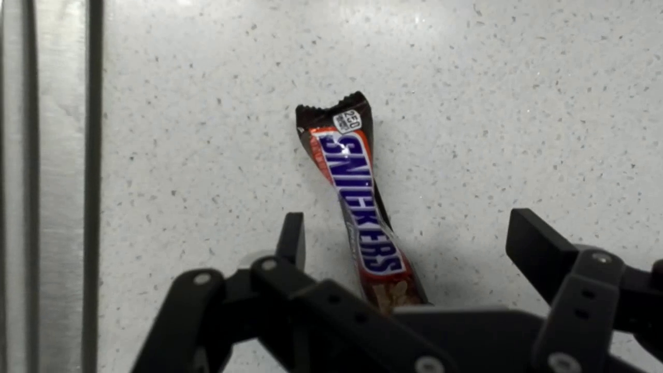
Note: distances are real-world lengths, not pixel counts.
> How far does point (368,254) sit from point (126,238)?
Approximately 12.8 cm.
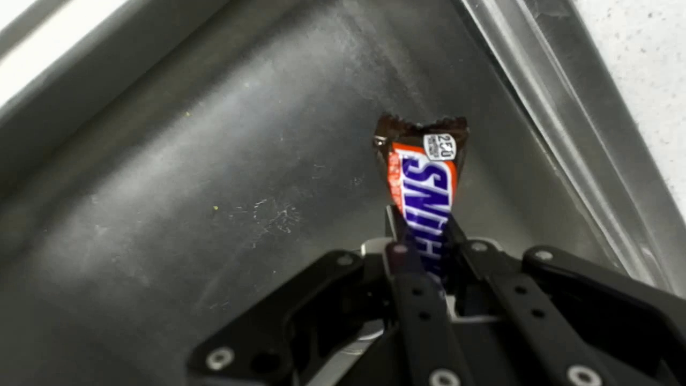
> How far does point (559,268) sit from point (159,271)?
Approximately 32.9 cm.
